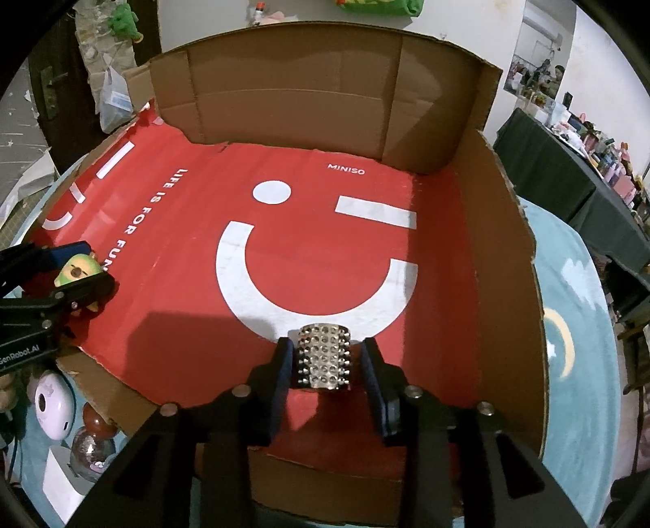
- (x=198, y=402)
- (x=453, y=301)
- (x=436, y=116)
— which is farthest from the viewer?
(x=436, y=116)

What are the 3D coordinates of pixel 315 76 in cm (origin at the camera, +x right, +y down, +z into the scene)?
(-0.9, -18.1, 16.4)

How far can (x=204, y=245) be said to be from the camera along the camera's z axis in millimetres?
162

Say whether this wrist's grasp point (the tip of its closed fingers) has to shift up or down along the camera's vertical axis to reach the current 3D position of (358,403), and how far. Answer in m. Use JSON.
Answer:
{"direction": "down", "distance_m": 0.025}

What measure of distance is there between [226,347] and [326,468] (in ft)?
0.269

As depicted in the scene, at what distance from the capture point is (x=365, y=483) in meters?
0.087

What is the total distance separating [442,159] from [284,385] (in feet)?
0.751

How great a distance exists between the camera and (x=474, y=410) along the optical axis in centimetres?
6.5

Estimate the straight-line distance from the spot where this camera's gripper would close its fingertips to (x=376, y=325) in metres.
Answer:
0.032

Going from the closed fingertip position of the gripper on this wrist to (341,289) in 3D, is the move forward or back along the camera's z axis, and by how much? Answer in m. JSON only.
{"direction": "forward", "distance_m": 0.021}

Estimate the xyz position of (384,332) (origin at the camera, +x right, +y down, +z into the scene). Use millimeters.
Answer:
(33, 29, 136)

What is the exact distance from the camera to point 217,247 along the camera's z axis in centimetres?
16.1

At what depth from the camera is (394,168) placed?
22.1 cm

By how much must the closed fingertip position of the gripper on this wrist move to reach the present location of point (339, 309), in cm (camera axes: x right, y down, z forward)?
(0.7, -2.1, 1.4)

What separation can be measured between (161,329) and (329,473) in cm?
12.4

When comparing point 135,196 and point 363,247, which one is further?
point 135,196

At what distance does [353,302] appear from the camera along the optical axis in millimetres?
146

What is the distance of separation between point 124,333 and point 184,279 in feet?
0.193

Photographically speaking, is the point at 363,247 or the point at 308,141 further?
the point at 308,141

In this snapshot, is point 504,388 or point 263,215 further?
point 263,215

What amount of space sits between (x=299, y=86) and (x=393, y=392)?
243 mm

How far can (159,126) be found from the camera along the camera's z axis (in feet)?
0.698

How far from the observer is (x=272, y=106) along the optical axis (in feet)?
0.649

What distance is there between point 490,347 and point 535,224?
0.235 metres

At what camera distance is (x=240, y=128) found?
22.5cm

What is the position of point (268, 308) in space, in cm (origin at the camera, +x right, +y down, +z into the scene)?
(-3.3, 1.5, 14.0)

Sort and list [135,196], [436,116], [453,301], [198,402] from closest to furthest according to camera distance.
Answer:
[198,402] → [453,301] → [436,116] → [135,196]
